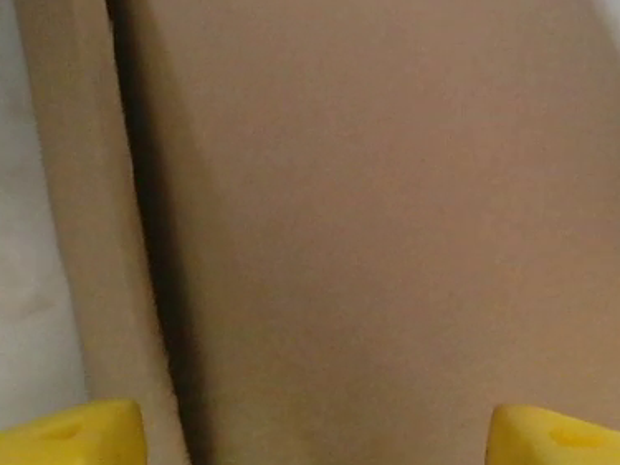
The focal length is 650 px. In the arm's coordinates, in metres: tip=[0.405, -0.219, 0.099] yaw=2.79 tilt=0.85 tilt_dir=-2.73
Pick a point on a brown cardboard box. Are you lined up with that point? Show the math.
Brown cardboard box: at (415, 209)
Where the gripper would land if it went straight down: (284, 424)
Offset right in the picture ≈ 0.034 m
Offset up in the picture ≈ 0.035 m
Picture right, in the arm's axes = (cos(yaw), sin(yaw)) = (cos(2.79), sin(2.79)) = (-0.939, 0.344)
Picture up, in the arm's axes = (-sin(yaw), cos(yaw)) = (-0.344, -0.939)
Move = offset right × picture right + offset up × picture up = 0.034 × (-0.939, 0.344) + 0.035 × (-0.344, -0.939) = (-0.044, -0.021) m
New position = tip + move = (0.405, -0.219) + (-0.044, -0.021) = (0.361, -0.240) m
Distance to move = √((-0.044)² + (-0.021)²) = 0.049 m
Lined up (within 0.02 m)? 0.049 ≥ 0.02, so no
